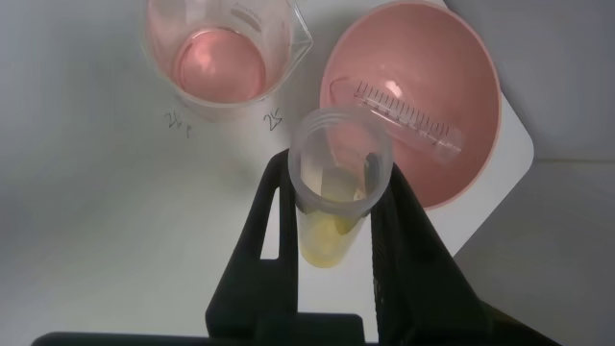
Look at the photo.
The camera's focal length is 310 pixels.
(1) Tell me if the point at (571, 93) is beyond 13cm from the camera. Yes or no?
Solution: yes
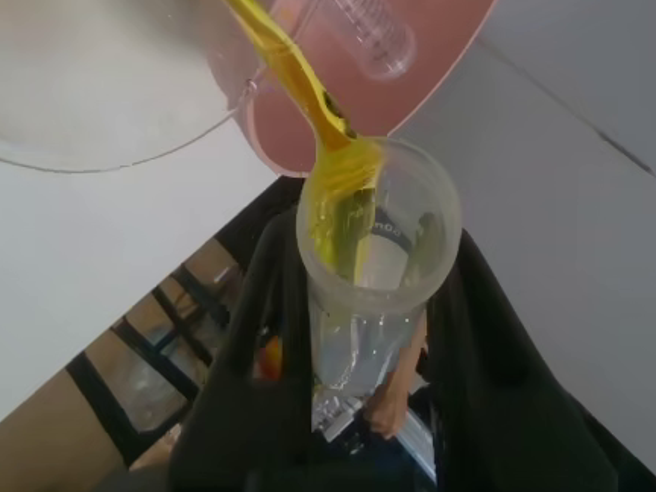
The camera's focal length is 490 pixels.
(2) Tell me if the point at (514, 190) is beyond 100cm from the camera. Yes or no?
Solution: no
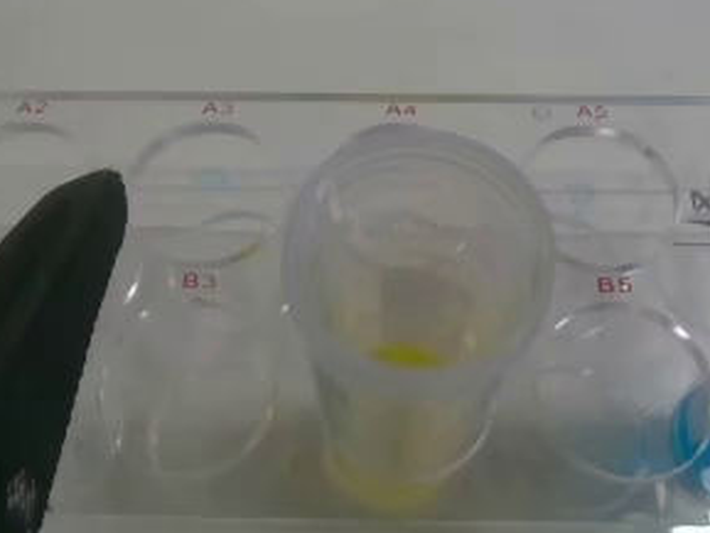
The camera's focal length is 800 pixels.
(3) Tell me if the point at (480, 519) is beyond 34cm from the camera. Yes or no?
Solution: no
